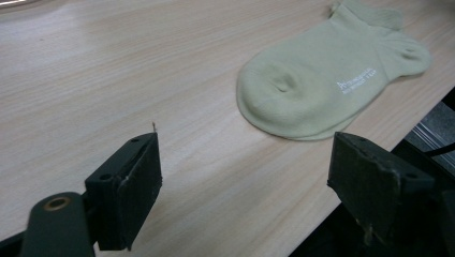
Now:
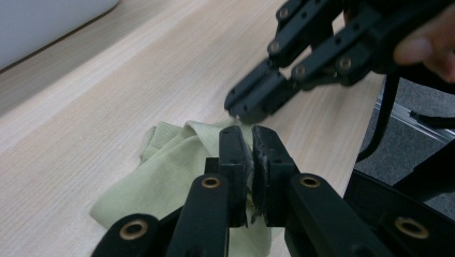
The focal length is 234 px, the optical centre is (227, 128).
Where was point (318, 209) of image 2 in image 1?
on the gripper
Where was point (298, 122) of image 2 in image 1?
[424, 36]
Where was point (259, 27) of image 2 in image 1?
out of view
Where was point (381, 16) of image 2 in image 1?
out of view
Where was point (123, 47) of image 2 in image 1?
out of view
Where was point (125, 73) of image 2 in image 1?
out of view
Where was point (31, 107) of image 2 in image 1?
out of view
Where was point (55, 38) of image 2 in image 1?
out of view
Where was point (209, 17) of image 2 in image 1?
out of view
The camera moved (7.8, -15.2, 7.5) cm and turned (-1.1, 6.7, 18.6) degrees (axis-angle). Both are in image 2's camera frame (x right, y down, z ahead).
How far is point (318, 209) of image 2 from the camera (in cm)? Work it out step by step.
In image 1: it moves with the camera, so can't triangulate
Depth by eye ≈ 5.9 cm
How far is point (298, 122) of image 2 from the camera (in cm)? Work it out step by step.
In image 1: (424, 36)
Lens distortion: small
Without the rotation = (424, 36) rotated by (1.1, -6.7, -18.6) degrees = (347, -12)
Shift in y = -12 - 122 = -134 px
Pixels from centre = -12 - 128 = -140 px
Depth = (focal length × move down - pixels from centre × move ahead) / shift = (234 × (-15.2) - (-140) × 7.5) / (-134) = (-3556.8 - (-1050)) / (-134) = -2506.8 / (-134) = 18.7 cm
